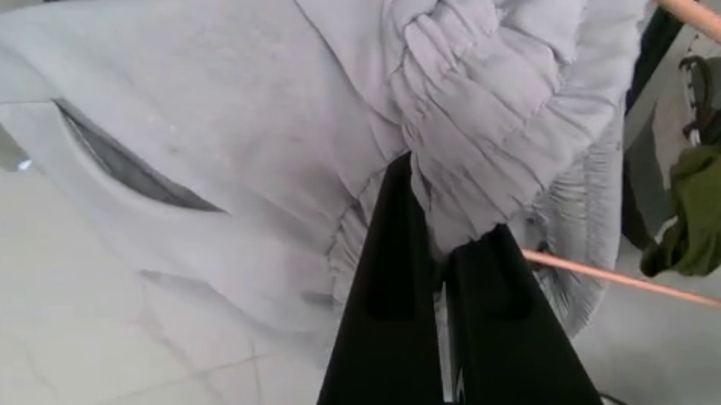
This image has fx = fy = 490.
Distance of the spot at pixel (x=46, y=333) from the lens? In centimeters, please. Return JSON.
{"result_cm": 132.6}
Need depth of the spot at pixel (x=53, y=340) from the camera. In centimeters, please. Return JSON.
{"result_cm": 131.3}
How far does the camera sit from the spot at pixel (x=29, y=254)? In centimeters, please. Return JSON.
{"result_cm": 142.0}
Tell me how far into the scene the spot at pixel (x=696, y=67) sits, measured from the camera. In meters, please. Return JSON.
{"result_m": 0.774}
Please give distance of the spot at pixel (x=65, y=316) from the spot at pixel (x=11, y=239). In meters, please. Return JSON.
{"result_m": 0.317}
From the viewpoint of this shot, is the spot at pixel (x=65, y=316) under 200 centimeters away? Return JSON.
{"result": true}
